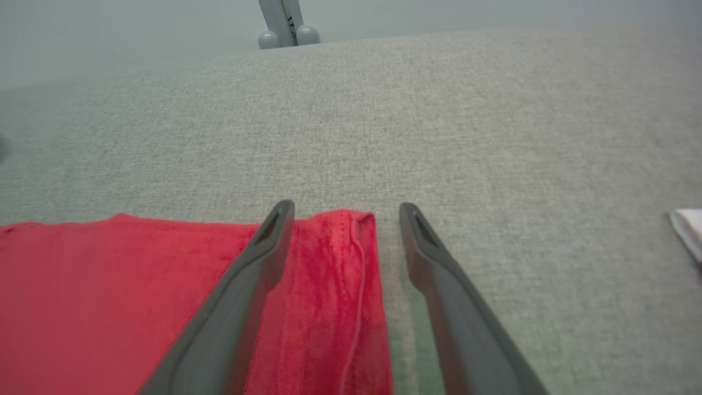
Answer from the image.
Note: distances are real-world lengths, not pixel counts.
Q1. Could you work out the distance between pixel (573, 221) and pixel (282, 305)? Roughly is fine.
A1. about 119 mm

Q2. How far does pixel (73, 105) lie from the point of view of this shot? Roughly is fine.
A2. about 200 mm

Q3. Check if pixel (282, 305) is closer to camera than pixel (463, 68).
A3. yes

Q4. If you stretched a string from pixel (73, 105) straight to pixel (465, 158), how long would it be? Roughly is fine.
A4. about 284 mm

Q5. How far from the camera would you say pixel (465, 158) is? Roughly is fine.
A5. about 128 mm

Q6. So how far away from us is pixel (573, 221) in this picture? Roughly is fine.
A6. about 106 mm

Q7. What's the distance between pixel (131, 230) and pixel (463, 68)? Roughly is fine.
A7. about 206 mm

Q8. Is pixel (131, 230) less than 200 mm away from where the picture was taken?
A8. yes

